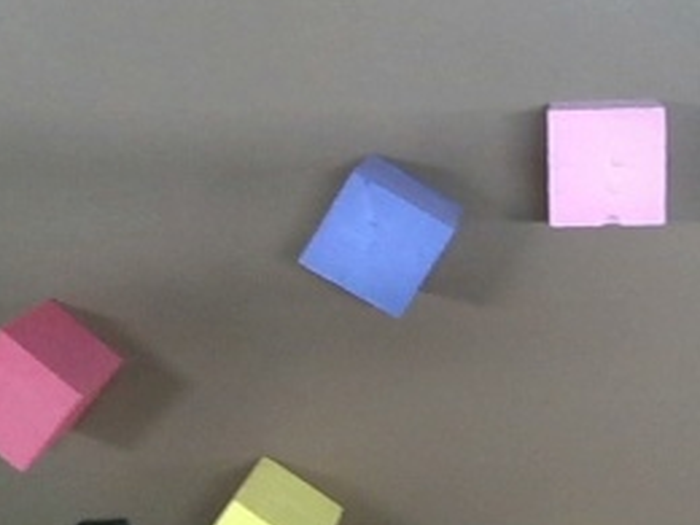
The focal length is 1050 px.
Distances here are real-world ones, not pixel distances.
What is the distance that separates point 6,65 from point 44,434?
21.2cm

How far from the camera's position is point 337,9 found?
0.587 meters

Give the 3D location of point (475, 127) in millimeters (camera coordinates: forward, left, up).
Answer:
(588, -72, 77)

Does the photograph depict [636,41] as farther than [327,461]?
No

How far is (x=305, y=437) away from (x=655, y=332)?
22.0 centimetres

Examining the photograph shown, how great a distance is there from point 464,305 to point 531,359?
5.1cm

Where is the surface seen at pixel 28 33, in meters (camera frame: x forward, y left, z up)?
(0.627, 0.184, 0.134)

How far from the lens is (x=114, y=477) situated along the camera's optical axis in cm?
68.7

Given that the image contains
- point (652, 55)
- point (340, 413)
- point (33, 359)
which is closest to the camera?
point (652, 55)

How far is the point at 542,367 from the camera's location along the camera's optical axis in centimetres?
61.4

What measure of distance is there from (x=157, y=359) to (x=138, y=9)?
0.686 feet

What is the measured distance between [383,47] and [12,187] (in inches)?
9.40

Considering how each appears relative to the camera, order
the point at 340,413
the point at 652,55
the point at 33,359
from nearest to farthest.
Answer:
the point at 652,55 < the point at 33,359 < the point at 340,413

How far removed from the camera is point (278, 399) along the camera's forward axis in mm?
653

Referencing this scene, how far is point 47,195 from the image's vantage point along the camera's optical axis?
0.649 metres

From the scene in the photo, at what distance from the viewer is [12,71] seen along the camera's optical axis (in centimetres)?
63.4

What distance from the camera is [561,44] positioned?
22.30 inches

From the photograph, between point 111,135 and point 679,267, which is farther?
point 111,135

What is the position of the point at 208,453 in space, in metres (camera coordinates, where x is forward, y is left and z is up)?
(0.671, 0.083, -0.115)

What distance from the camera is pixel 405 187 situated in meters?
0.571

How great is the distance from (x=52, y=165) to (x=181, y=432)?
0.178m

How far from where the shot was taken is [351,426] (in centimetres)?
64.8

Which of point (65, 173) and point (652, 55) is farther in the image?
point (65, 173)
